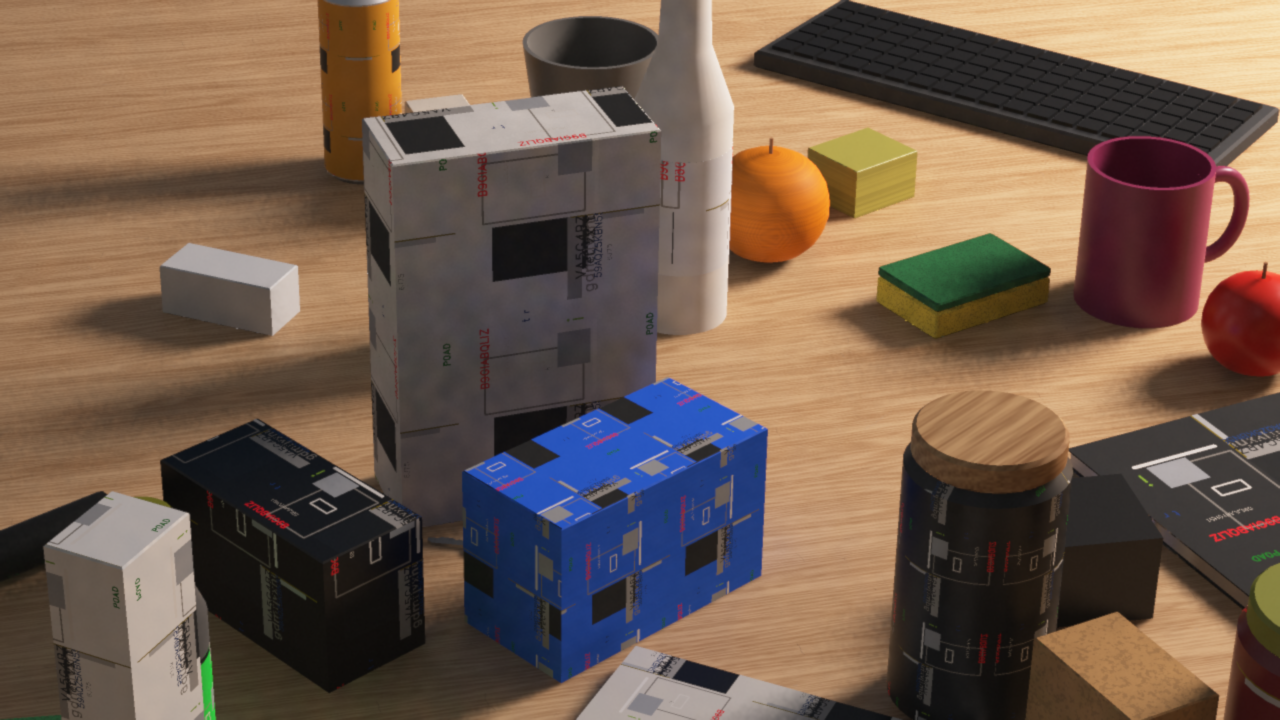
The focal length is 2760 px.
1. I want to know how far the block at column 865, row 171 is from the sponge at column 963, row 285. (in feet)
0.5 ft.
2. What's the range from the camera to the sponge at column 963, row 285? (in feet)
5.5 ft.
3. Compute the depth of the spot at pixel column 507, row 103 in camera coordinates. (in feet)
4.7 ft.
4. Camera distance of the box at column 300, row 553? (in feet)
4.3 ft.
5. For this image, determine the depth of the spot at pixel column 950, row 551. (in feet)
4.2 ft.
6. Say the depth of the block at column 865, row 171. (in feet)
5.9 ft.
